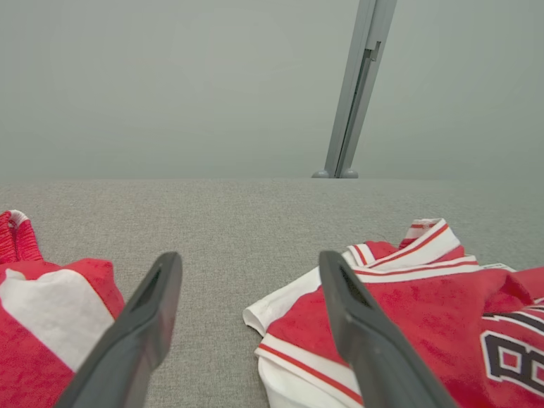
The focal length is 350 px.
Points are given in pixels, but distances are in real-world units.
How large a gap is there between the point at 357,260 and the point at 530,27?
0.695 metres

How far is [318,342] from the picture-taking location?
0.659 ft

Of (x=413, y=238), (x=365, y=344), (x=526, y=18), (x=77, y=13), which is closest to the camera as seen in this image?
(x=365, y=344)

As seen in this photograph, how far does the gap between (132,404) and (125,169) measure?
2.252 ft

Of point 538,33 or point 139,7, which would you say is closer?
point 139,7

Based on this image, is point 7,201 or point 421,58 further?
point 421,58

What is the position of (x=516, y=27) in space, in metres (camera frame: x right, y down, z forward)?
(0.463, -0.334, 0.677)

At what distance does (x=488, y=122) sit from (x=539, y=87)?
0.380 ft

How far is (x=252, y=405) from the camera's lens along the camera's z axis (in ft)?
0.616

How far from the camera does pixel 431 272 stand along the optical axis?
0.219 metres

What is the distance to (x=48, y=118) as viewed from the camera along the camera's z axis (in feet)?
2.008

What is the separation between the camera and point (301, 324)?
21.2 centimetres

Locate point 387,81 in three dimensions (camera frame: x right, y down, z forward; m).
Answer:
(0.224, -0.238, 0.699)

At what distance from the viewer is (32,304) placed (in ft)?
0.465

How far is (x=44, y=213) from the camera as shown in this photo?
1.096ft

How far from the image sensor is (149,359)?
2.84 inches

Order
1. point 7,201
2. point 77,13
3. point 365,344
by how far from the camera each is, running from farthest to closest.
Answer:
1. point 77,13
2. point 7,201
3. point 365,344

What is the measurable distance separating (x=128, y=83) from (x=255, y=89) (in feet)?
0.735

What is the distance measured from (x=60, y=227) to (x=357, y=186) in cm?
34.7

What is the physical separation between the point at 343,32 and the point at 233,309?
563 mm

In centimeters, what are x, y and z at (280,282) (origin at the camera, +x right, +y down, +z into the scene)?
(0.7, 6.3, 27.1)

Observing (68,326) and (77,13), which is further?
(77,13)

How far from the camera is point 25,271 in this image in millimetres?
203
